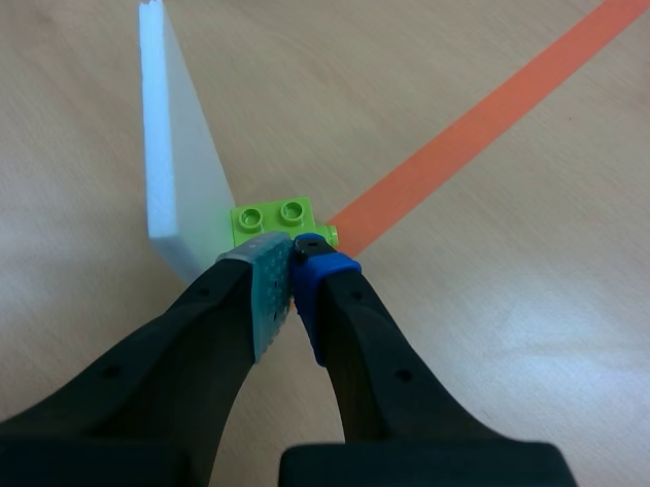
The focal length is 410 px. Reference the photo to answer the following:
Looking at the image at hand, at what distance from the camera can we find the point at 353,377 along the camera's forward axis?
0.078 m

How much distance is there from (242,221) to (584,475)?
155mm

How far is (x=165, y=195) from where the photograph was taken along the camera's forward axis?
83mm

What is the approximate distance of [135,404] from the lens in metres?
0.063

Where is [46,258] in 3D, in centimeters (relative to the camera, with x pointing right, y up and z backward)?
(-12.3, -0.7, -17.8)

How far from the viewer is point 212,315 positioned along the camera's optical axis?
86 millimetres

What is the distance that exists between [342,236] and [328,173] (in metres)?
0.033

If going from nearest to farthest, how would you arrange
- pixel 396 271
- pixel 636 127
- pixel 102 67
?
pixel 396 271, pixel 636 127, pixel 102 67

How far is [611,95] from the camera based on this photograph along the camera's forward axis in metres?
0.200

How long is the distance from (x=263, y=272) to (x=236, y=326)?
0.062 feet

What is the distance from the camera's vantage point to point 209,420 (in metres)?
0.091

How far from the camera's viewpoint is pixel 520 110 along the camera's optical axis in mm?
199

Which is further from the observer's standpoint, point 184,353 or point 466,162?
point 466,162

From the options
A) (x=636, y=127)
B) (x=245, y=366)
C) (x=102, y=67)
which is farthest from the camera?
(x=102, y=67)

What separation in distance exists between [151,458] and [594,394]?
16.4 centimetres

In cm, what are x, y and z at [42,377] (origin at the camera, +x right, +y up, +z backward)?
(-11.1, -5.3, -15.9)

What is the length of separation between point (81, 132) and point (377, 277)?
0.539 feet

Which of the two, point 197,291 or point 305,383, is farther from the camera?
point 305,383

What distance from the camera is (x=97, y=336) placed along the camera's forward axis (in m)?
0.164

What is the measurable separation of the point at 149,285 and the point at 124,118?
3.63 inches

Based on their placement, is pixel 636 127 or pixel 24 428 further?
pixel 636 127

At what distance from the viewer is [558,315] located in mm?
161

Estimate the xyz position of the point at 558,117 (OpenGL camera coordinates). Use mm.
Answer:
(116, 63, -196)
